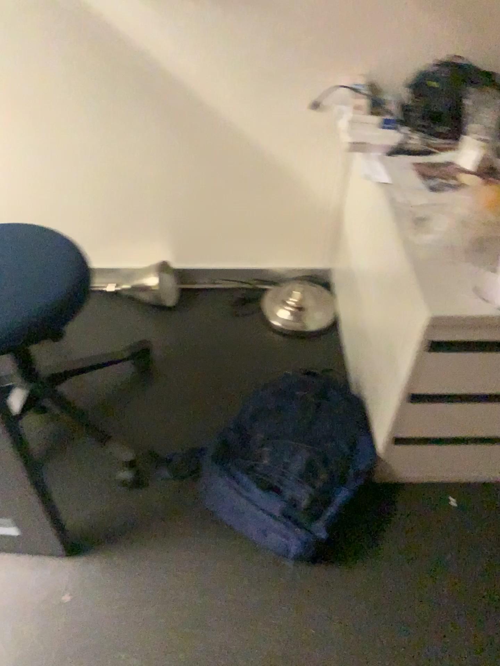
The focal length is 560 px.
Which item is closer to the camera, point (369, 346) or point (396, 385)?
point (396, 385)

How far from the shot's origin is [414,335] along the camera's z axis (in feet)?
3.62

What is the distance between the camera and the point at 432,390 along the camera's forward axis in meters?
1.17

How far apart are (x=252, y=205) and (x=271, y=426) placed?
29.2 inches

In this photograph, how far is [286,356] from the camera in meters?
1.76

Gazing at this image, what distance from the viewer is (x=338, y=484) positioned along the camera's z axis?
1296mm

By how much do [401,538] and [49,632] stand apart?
0.82m

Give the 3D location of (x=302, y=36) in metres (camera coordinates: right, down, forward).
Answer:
(0.14, -0.74, 1.42)

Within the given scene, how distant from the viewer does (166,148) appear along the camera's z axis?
163 centimetres

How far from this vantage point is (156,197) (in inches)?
68.9

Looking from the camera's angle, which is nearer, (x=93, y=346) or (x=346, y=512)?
(x=346, y=512)

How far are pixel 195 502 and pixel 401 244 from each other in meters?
0.80

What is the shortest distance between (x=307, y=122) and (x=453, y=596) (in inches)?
49.7

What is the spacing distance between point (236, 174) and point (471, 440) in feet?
3.27

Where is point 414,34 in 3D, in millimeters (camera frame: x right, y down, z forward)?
(420, -744, 1416)

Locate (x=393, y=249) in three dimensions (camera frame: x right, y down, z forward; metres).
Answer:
(0.32, -0.17, 1.22)

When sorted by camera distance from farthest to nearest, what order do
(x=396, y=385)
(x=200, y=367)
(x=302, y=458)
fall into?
1. (x=200, y=367)
2. (x=302, y=458)
3. (x=396, y=385)

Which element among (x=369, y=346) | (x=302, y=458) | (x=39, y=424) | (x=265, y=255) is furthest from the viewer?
(x=265, y=255)

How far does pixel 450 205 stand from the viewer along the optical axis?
1.19 metres

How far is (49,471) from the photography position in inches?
57.0

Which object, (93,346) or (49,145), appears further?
(93,346)

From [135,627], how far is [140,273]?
1.11 metres

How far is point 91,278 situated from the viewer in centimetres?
195
